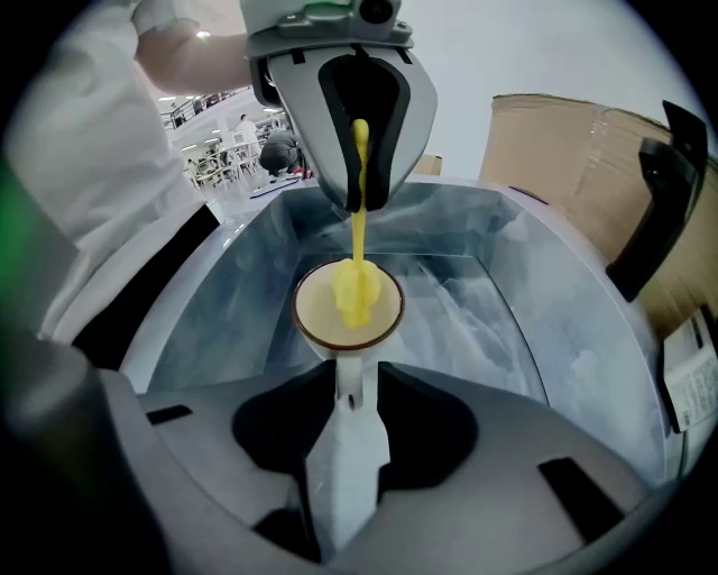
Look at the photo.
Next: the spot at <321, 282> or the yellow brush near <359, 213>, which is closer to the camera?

yellow brush near <359, 213>

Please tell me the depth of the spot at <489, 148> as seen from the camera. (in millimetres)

310

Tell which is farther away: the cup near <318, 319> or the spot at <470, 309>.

spot at <470, 309>

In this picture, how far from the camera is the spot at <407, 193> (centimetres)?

22.1

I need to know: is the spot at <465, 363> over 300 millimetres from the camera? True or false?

false

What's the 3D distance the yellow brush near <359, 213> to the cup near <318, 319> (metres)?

0.075

